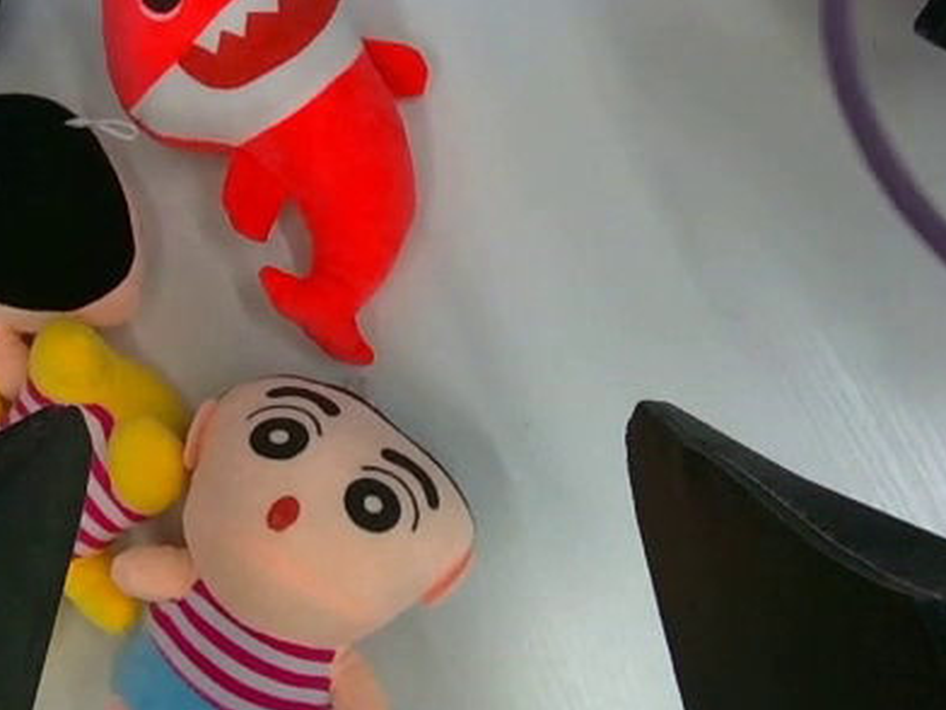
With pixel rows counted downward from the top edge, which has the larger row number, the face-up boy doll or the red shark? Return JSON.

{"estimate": "the face-up boy doll"}

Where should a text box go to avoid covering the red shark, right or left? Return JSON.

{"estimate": "right"}

